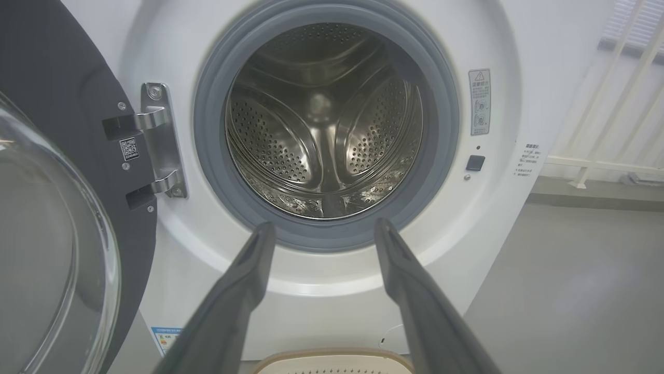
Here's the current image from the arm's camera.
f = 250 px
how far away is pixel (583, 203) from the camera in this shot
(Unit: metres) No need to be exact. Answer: Approximately 1.37 m.
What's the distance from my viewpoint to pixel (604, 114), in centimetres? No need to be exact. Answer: I'd estimate 125 cm.
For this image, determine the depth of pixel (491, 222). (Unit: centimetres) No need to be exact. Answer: It's about 39 cm away.
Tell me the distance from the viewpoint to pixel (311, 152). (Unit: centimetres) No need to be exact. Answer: 69 cm or so.
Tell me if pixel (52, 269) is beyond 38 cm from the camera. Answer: nope
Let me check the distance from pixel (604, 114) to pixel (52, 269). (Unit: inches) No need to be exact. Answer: Looks like 79 in.
